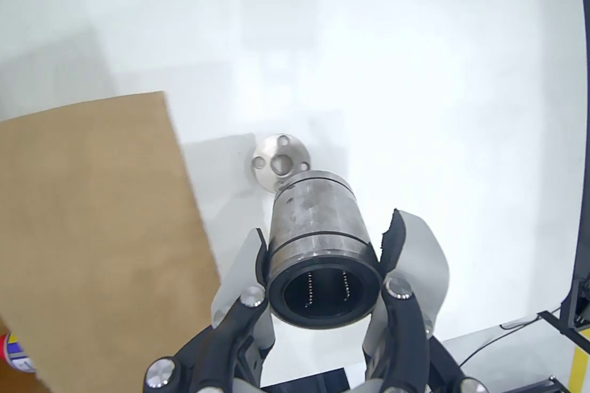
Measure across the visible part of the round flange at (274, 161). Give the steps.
Physical size ≈ 5.5 cm
Endpoints: (254, 176), (302, 143)
Size in pixels = sqrt((302 - 254)^2 + (176 - 143)^2) = 58 px
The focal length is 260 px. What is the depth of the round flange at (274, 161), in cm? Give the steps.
Distance = focal length * physical size / size in pixels = 260 * 5.5 / 58 = 24.7 cm
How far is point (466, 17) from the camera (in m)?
0.22
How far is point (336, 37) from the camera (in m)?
0.23
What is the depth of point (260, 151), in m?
0.24
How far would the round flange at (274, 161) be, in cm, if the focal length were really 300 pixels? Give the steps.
Distance = focal length * physical size / size in pixels = 300 * 5.5 / 58 = 28.4 cm
